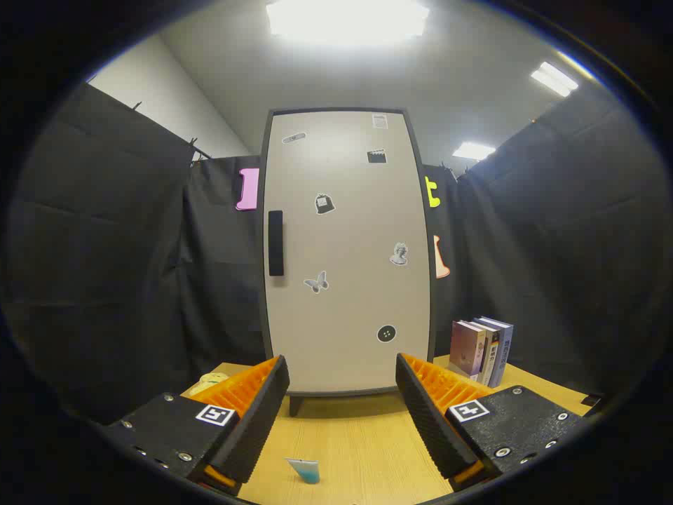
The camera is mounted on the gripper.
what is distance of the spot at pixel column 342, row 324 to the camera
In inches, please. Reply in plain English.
The spot at pixel column 342, row 324 sits about 17.5 in away.
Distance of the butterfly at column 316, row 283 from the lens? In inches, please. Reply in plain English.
Roughly 17.7 in.
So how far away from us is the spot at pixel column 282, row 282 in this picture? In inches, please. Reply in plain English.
The camera is 17.7 in from the spot at pixel column 282, row 282.
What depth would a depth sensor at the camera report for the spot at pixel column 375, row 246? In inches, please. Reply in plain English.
About 18.1 in from the camera.
